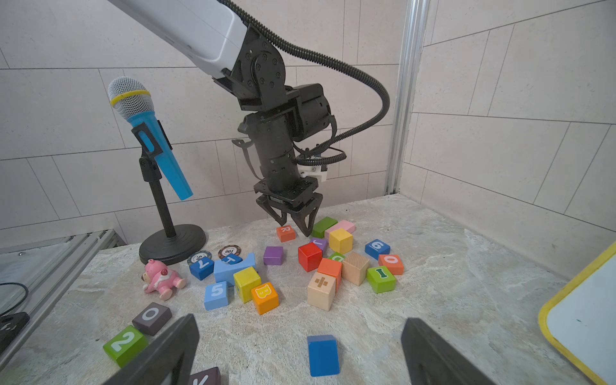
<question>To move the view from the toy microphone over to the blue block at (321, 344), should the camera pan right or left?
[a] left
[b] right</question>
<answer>[b]</answer>
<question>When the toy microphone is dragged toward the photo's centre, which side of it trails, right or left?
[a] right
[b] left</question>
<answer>[b]</answer>
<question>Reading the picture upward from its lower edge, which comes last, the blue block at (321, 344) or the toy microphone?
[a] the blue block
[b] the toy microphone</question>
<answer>[b]</answer>
